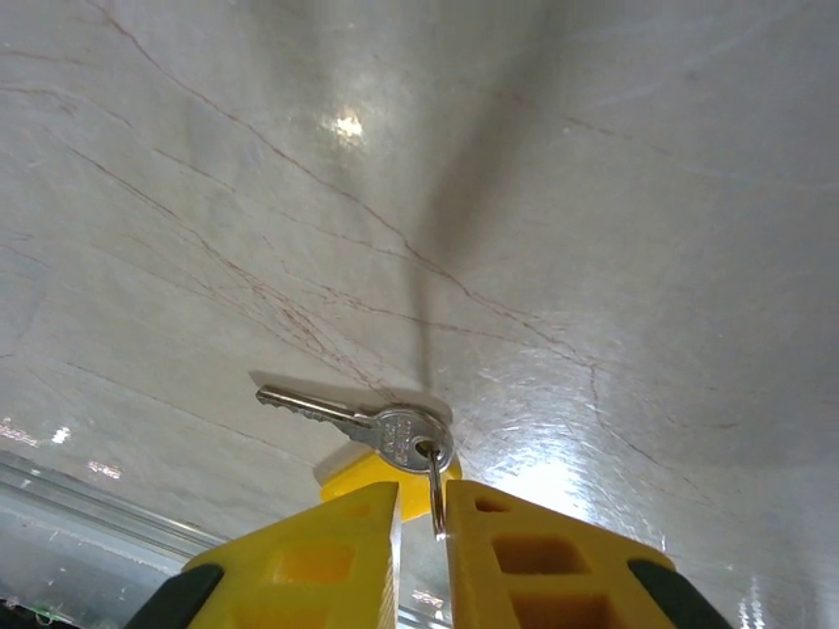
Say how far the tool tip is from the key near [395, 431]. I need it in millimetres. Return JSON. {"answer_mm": 16}
